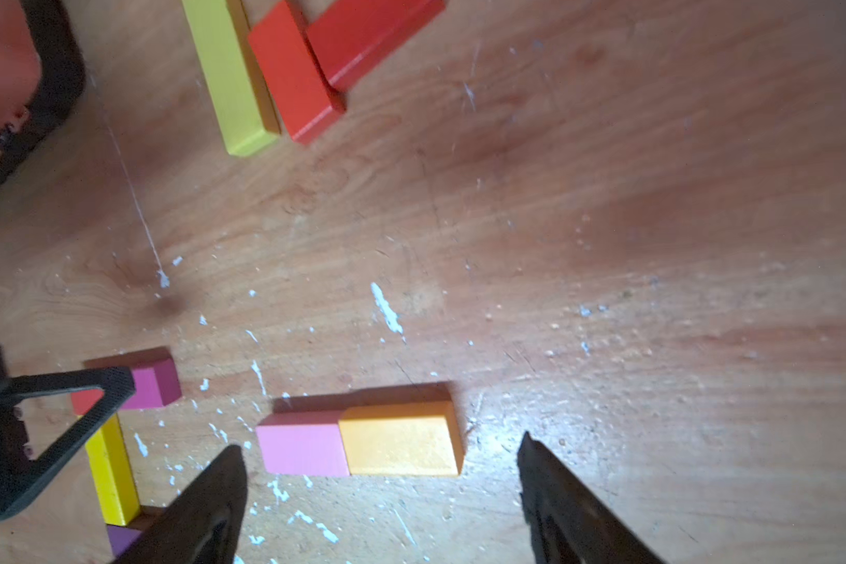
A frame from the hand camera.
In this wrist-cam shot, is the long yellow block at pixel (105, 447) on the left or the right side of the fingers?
Left, no doubt.
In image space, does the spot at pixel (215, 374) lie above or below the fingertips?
In the shot, the spot at pixel (215, 374) is above the fingertips.
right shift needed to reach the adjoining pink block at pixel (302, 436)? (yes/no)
No.
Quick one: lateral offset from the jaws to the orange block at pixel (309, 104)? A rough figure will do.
Something like 4 centimeters to the left.
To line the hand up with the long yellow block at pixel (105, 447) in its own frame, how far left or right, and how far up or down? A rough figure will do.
The sideways and vertical offset from the gripper's axis to the long yellow block at pixel (105, 447) is 24 centimeters to the left and 17 centimeters down.
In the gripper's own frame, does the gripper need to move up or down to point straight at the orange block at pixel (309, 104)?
In the gripper's own frame, pointing straight at the orange block at pixel (309, 104) requires the gripper to move up.
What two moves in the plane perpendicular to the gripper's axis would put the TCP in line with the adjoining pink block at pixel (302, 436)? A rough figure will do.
Go 5 centimeters to the left and 8 centimeters down.
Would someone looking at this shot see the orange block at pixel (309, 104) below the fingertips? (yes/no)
No.
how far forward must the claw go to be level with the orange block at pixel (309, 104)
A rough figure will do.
I'd say 13 centimeters.
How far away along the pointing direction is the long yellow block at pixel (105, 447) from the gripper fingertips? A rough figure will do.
That'd be 13 centimeters.
